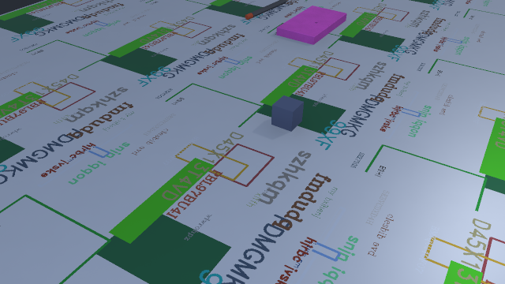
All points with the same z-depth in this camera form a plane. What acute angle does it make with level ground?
55°
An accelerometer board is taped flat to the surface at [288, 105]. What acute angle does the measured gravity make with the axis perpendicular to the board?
1°
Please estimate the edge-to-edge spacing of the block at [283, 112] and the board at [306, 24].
188 mm
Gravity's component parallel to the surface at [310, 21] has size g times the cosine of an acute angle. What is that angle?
90°
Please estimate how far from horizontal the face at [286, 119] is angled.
90°
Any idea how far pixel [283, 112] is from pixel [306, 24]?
258 mm
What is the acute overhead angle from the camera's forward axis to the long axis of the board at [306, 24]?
32°
